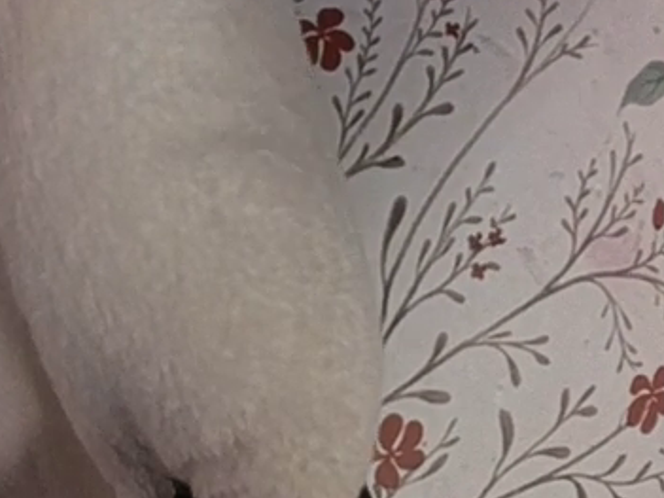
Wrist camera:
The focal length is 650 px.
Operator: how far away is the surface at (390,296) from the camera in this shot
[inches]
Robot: It's roughly 5.3 inches from the lens.
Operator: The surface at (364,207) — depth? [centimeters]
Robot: Close to 13.2 centimeters.
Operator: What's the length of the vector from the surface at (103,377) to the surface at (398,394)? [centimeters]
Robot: That's roughly 7.6 centimeters.
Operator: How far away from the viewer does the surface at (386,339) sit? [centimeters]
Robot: That's 13.3 centimeters.
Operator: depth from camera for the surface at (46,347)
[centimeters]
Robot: 7.3 centimeters from the camera.
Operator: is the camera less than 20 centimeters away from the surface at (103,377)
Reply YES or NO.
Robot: YES
